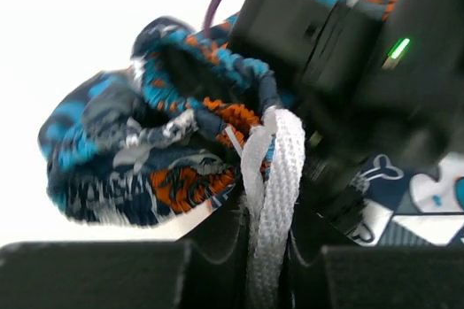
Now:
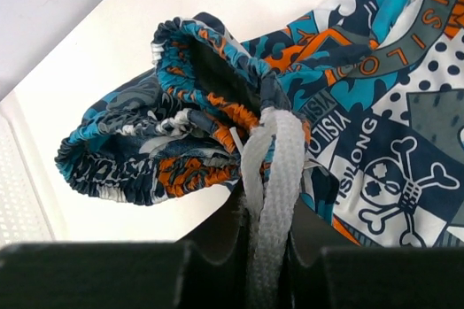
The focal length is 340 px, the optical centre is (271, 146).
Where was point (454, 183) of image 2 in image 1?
[397, 174]
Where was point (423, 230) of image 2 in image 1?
[371, 221]
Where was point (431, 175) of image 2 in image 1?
[377, 167]
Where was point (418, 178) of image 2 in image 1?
[365, 170]
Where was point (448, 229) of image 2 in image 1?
[394, 218]
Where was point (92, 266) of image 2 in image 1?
on the gripper
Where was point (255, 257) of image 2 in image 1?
moved
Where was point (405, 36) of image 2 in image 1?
hidden
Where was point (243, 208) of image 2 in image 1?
on the gripper
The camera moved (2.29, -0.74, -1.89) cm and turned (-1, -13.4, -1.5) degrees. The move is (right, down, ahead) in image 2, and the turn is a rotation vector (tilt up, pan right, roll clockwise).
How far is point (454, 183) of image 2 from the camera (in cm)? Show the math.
Same point in image 1: (397, 174)
Lens distortion: small
Corrected for the turn = (397, 174) rotated by (1, 13.4, 1.5) degrees = (497, 176)
Parallax in x = 497 - 454 = 43 px
Pixels from centre = 497 - 271 = 226 px
Depth = (focal length * move right - pixels from centre * move ahead) / parallax = (340 * 2.29 - 226 * (-1.89)) / 43 = (778.6 - (-427.14)) / 43 = 1205.74 / 43 = 28.0 cm
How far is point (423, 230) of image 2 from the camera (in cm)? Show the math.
Same point in image 1: (371, 221)
Lens distortion: small
Corrected for the turn = (371, 221) rotated by (1, 13.4, 1.5) degrees = (463, 226)
Parallax in x = 463 - 423 = 40 px
Pixels from centre = 463 - 271 = 192 px
Depth = (focal length * move right - pixels from centre * move ahead) / parallax = (340 * 2.29 - 192 * (-1.89)) / 40 = (778.6 - (-362.88)) / 40 = 1141.48 / 40 = 28.5 cm
